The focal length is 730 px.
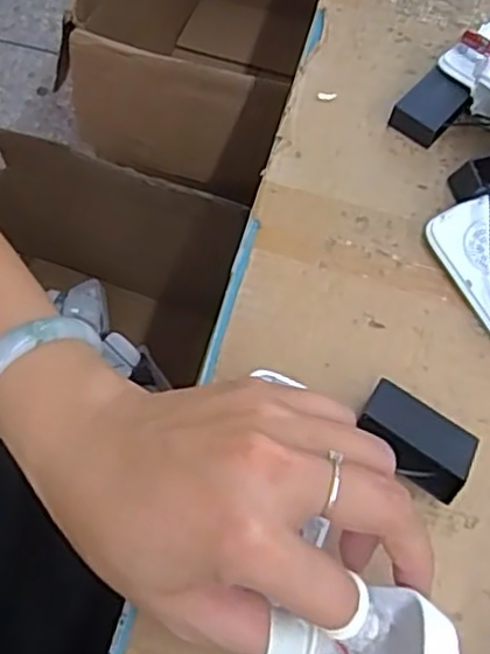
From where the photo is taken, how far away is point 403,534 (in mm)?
263

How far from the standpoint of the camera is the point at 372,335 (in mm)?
370

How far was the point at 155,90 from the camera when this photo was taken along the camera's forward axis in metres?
0.958

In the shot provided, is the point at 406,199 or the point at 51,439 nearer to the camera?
the point at 51,439

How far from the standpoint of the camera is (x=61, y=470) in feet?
0.923

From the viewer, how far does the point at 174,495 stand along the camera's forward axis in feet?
0.837

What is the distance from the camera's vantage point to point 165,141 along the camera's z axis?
1.007 metres

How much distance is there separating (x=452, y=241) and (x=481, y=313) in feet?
0.137

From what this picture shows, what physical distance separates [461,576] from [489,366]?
0.095 meters

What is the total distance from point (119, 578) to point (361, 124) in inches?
11.09

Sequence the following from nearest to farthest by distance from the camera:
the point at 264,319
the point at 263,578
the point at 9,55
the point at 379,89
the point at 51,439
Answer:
the point at 263,578 < the point at 51,439 < the point at 264,319 < the point at 379,89 < the point at 9,55

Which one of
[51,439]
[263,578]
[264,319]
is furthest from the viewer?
[264,319]

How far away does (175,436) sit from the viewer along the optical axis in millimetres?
265

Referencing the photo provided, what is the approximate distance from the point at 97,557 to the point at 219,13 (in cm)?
142.4

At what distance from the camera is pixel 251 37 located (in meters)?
1.502

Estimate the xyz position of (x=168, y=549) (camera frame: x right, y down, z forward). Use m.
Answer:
(-0.025, 0.068, 0.253)

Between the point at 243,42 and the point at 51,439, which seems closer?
the point at 51,439

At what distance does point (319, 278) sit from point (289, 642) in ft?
0.546

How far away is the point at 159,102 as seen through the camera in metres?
0.969

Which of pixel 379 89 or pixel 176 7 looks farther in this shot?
pixel 176 7

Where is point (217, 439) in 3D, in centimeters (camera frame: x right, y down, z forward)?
(-0.9, 3.5, 25.7)

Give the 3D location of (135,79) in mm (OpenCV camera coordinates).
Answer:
(-151, -341, 957)

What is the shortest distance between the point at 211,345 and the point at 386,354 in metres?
0.085
